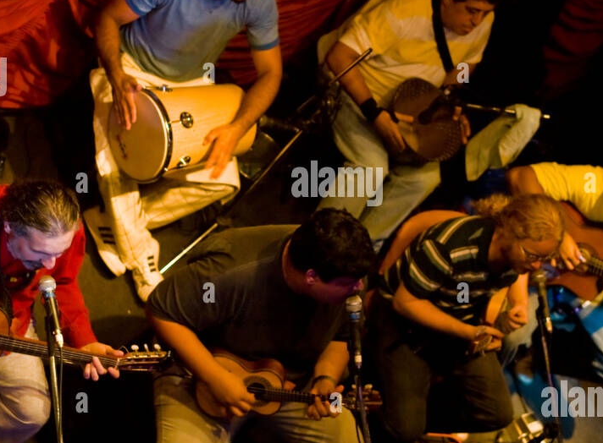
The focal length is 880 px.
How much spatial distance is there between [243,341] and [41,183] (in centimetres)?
102

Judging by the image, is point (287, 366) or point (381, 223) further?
point (381, 223)

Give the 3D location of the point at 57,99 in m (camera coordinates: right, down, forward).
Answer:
(-1.24, -0.62, 4.56)

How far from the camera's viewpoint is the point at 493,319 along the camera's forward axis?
13.4 ft

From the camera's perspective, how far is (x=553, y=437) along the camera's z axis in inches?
140

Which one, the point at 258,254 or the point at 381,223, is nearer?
the point at 258,254

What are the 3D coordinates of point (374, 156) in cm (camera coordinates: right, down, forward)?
(38, -33, 451)

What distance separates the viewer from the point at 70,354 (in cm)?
316

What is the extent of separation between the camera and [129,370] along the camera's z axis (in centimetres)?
348

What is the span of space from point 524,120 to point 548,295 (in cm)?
91

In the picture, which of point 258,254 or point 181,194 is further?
point 181,194

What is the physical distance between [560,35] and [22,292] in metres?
3.61

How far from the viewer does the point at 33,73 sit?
4.40m

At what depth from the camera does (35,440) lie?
3824 mm

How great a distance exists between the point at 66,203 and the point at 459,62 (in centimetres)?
249

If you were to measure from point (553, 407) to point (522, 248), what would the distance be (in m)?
1.40

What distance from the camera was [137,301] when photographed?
4.26 m

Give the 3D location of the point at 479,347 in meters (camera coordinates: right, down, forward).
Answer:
(0.80, 0.57, 3.95)

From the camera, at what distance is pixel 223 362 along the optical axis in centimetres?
345

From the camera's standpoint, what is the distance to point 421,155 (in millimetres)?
4390

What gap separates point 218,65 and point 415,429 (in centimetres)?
219
